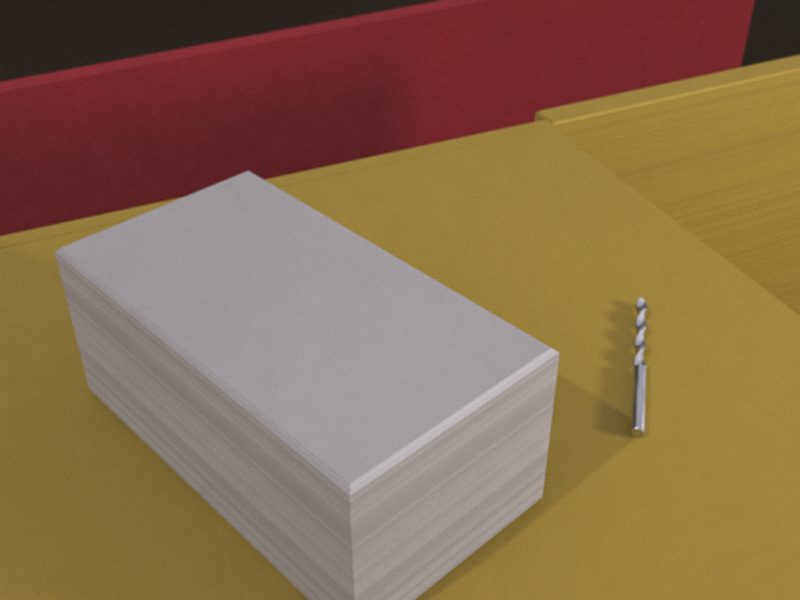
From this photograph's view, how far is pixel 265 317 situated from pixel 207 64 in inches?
25.59

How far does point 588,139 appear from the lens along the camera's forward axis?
424mm

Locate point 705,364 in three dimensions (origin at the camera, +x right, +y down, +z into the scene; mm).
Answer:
(88, 19, 283)

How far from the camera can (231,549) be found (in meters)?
0.229

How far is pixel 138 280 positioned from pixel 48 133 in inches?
24.21

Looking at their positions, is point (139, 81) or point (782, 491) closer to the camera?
point (782, 491)

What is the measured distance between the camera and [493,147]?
39.3 cm

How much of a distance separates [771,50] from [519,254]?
2.925 metres

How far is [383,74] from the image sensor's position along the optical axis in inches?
35.87

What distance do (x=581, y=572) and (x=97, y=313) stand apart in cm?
13.1

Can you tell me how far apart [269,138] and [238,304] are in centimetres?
68.6

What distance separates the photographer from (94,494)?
24.3cm

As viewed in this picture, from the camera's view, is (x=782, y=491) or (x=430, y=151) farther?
(x=430, y=151)

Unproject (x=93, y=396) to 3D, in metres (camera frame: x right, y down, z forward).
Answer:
(-0.085, 0.027, 0.272)

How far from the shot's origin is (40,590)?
219mm

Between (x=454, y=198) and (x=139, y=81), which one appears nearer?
(x=454, y=198)

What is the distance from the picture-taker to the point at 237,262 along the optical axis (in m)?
0.239

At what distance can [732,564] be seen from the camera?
225 millimetres

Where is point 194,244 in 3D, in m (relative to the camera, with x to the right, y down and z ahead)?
(-0.052, -0.014, 0.246)

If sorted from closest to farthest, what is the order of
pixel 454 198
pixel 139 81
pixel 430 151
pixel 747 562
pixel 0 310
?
1. pixel 747 562
2. pixel 0 310
3. pixel 454 198
4. pixel 430 151
5. pixel 139 81

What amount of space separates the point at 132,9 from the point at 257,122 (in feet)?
5.864

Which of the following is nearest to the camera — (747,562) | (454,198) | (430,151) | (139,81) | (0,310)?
(747,562)

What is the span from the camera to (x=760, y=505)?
0.784 feet
